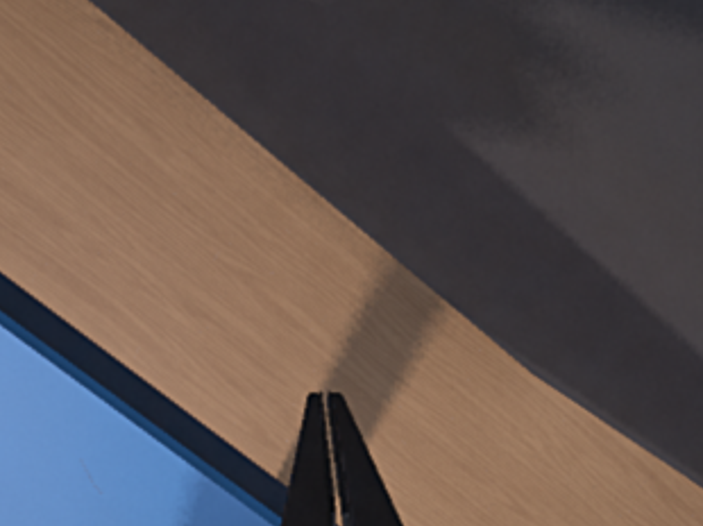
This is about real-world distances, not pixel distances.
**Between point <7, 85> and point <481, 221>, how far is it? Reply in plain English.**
They're about 73.8 centimetres apart.

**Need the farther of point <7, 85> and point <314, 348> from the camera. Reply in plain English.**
The farther one is point <314, 348>.

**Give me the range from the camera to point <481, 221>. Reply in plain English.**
About 38.0 centimetres from the camera.

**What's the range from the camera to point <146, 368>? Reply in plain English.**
100.2 centimetres or so.

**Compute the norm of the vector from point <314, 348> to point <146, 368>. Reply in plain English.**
22.9 centimetres or so.

